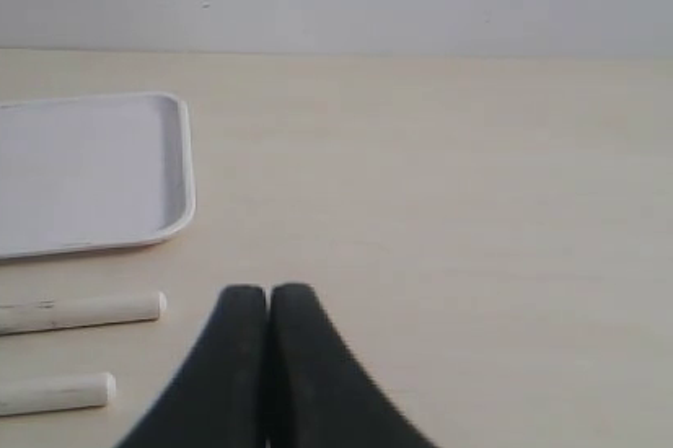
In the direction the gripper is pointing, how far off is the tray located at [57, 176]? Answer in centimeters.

Approx. 39.3 centimeters.

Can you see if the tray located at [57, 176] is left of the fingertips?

Yep.

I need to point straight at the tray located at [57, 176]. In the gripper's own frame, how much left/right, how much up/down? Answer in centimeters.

Left 13.2 centimeters and down 14.9 centimeters.

